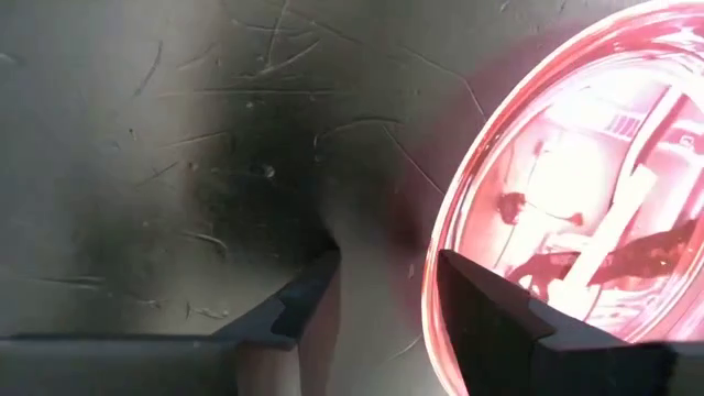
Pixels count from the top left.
Query: How far does pixel column 497, row 198 lie from the point of view of this shot, in inches? Number only.
Result: 4.4
Query: Looking at this photo, is pixel column 543, row 173 or pixel column 287, row 307 farther from where the picture was taken?
Result: pixel column 543, row 173
Query: Which one's nearer, pixel column 325, row 290 or pixel column 169, row 322?
Result: pixel column 325, row 290
Query: What's the depth to pixel column 546, row 62, in inches? Number only.
Result: 4.0
Query: What's the camera's distance to pixel column 349, row 50, in inches? Number only.
Result: 3.5
